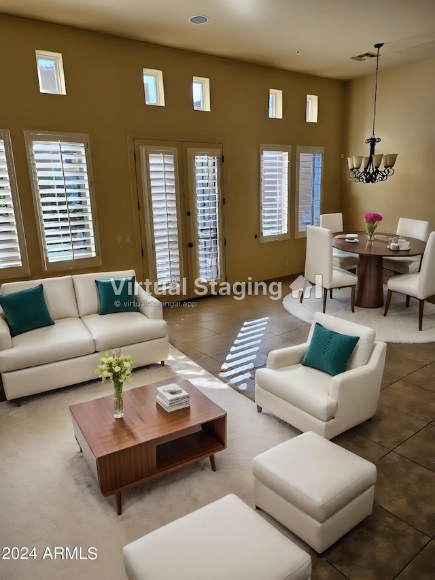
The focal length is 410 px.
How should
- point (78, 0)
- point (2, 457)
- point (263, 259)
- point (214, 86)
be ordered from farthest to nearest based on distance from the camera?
point (263, 259) > point (214, 86) > point (78, 0) > point (2, 457)

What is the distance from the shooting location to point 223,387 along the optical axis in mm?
3926

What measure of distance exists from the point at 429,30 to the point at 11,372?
20.6 ft

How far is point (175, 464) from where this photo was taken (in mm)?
2676

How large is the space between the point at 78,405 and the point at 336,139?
23.7ft

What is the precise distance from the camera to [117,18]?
4.69 m

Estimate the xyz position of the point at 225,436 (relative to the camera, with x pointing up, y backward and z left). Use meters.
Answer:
(-1.00, -2.82, -0.06)

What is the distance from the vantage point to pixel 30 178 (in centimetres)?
490

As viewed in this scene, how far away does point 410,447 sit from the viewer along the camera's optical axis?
3.00 meters

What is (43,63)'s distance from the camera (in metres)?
4.93

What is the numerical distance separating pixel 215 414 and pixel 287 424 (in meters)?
0.79

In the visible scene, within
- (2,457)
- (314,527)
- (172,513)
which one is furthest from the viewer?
(2,457)

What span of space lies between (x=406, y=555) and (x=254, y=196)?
229 inches

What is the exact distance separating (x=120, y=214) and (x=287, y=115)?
12.0 ft

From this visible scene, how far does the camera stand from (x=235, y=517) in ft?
6.23

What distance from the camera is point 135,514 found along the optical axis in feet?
8.06

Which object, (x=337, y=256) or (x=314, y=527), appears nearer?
(x=314, y=527)

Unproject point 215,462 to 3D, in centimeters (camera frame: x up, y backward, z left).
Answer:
(-120, -286, 2)

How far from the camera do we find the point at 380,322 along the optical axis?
542 centimetres

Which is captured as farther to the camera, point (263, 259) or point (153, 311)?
point (263, 259)

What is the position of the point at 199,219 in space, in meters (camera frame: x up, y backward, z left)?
(1.10, -6.45, 0.28)

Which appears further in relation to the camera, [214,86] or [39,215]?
[214,86]

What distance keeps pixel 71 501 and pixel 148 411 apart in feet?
2.36
